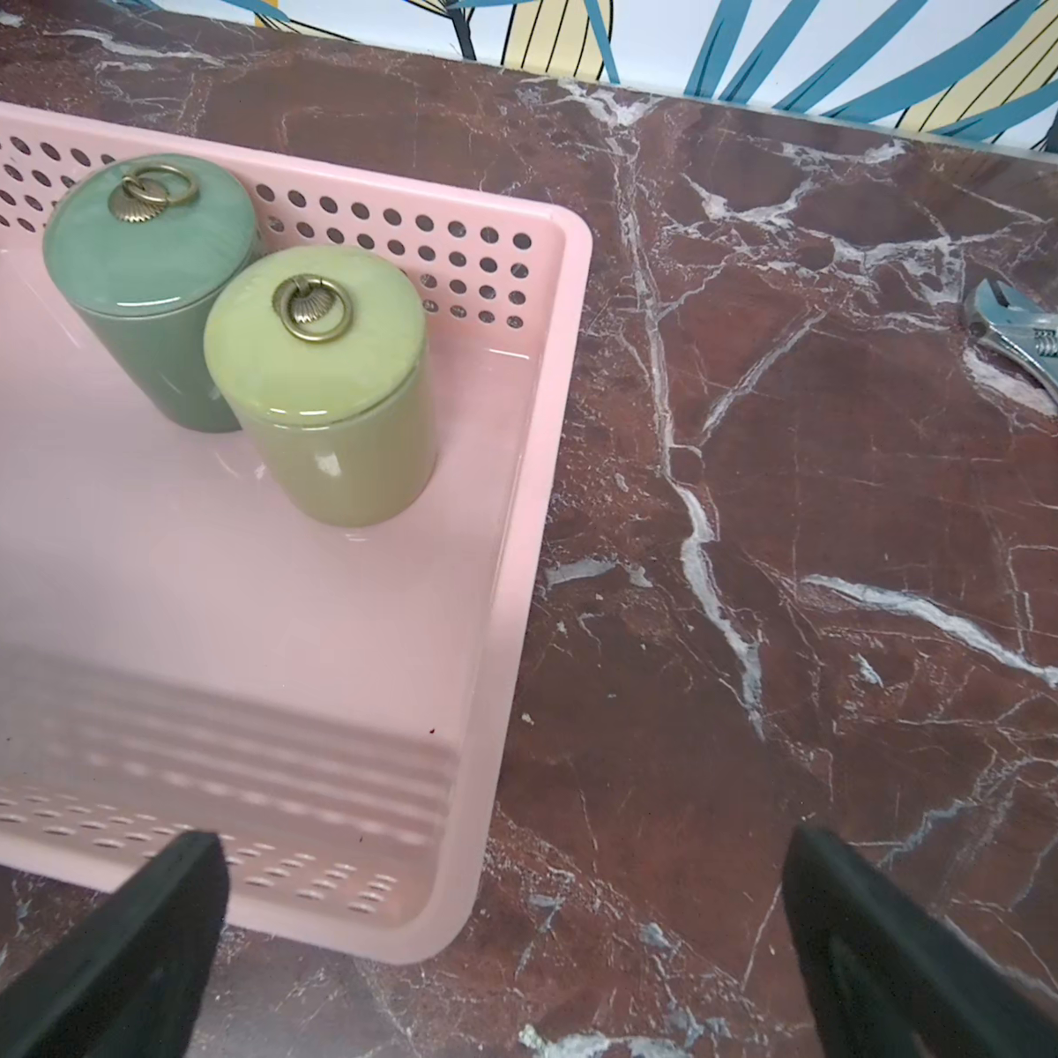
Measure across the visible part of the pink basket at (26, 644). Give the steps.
Real size ≈ 26.6 cm
Edges: (18, 868), (156, 133)
Size in pixels = sqrt((156 - 18)^2 + (868 - 133)^2) = 748 px
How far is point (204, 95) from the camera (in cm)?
39.9
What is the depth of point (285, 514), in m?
0.280
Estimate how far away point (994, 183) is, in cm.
39.7
